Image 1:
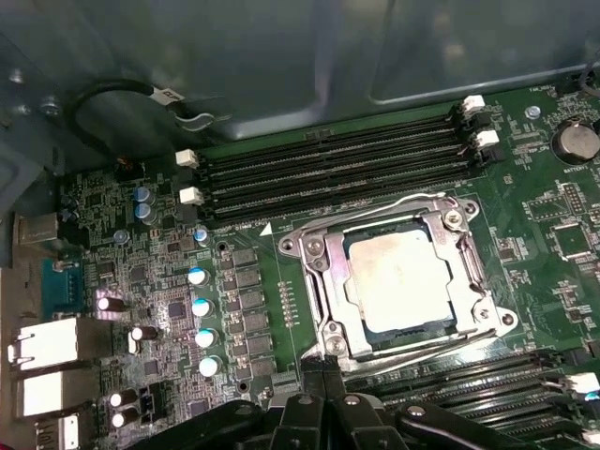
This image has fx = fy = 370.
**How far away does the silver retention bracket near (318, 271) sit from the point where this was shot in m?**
Approximately 0.177 m.

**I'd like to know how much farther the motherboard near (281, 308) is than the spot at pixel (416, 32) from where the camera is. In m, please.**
Depth difference is 0.023 m.

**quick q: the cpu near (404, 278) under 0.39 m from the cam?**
yes

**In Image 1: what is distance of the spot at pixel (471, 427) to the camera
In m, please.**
Maybe 0.098 m.

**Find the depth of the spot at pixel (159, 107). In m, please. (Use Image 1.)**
Close to 0.165 m.

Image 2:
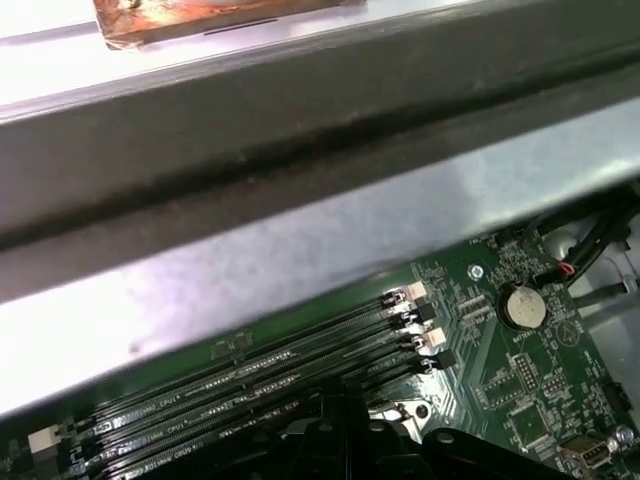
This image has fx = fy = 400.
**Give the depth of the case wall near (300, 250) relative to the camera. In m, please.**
That's 0.028 m.

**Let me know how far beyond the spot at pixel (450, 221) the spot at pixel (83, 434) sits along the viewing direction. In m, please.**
0.115 m behind.

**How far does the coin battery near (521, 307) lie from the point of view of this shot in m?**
0.185 m.

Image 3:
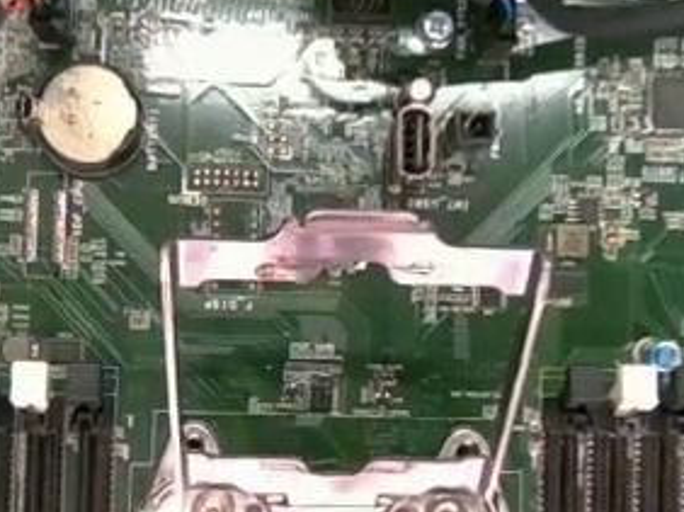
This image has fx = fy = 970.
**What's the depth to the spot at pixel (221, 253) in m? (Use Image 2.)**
Depth: 0.027 m.

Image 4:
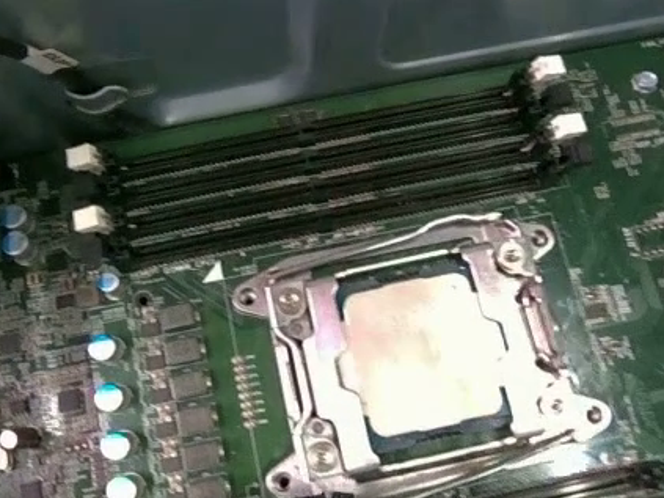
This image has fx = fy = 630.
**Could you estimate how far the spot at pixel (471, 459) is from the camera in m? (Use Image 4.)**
Around 0.181 m.

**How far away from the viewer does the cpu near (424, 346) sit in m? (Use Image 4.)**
Roughly 0.183 m.

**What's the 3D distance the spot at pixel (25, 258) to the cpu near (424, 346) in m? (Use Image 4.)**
Best guess: 0.126 m.

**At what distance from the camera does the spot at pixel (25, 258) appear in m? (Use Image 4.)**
It's 0.190 m away.

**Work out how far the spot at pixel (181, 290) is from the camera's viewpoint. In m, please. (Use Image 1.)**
Its depth is about 0.180 m.

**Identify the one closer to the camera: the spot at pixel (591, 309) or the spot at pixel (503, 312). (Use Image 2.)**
The nearer one is the spot at pixel (503, 312).

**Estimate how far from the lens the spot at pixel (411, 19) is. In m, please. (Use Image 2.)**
Depth: 0.250 m.

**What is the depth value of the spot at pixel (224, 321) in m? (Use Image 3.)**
Its depth is about 0.196 m.

